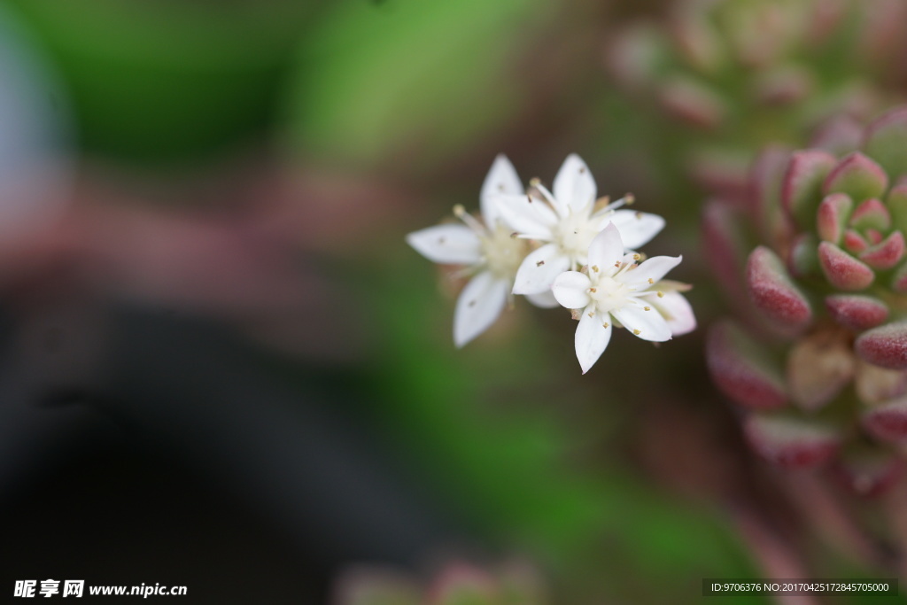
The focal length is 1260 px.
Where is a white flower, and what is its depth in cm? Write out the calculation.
Location: (481, 255)
Edges: (471, 338), (499, 155)
Apparent size = √((499 - 471)² + (338 - 155)²) = 185 px
Real size ≈ 1.5 cm
Distance from the camera = focal length · real size / apparent size = 1260 · 1.5 / 185 = 10.2 cm
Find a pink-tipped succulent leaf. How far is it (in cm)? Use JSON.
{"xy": [791, 440], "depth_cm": 10.1}
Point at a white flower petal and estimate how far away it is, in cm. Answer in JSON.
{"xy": [478, 306], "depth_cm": 10.1}
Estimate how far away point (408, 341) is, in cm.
14.6
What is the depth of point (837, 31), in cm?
12.4
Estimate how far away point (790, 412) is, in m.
0.106
